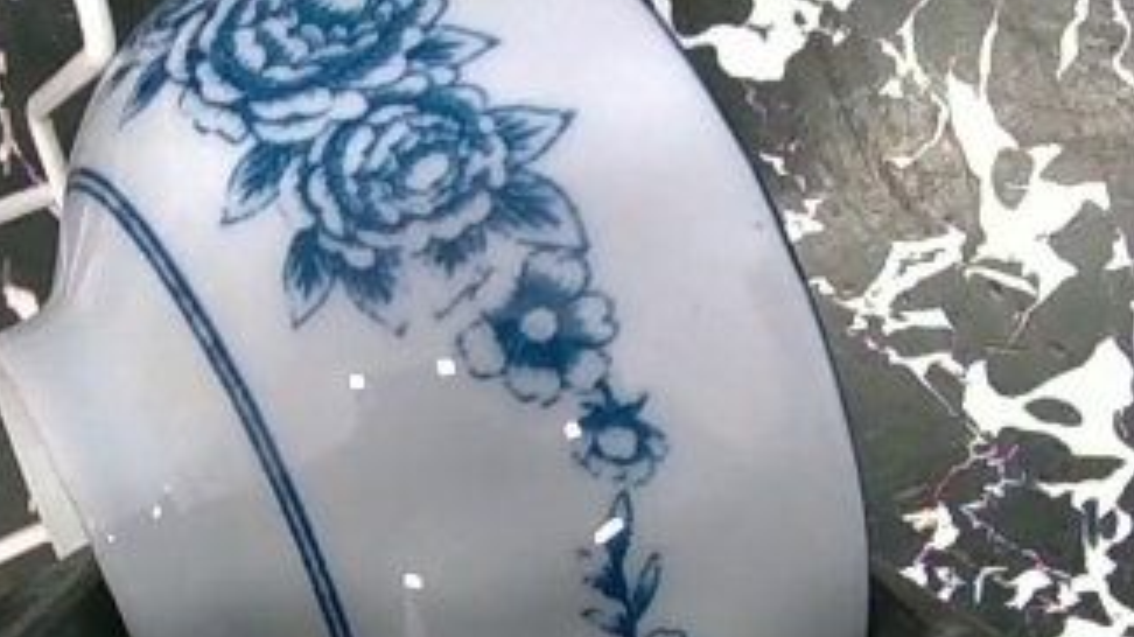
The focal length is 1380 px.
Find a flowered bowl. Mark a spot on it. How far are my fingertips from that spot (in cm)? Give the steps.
Where the fingertips would meet: at (486, 572), depth ≈ 14.9 cm
Flowered bowl: at (425, 390), depth ≈ 10.3 cm
Forward = object depth - fingertip depth = 10.3 - 14.9 = -4.6 cm
Right of the fingertips ≈ -0.4 cm
Down from the fingertips ≈ -1.9 cm
Distance = sqrt(forward^2 + right^2 + down^2) = sqrt((-4.6)^2 + (-0.4)^2 + (-1.9)^2) = 5.0 cm
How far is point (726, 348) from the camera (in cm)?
10.6
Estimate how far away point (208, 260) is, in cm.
10.9
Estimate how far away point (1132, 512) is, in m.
0.238
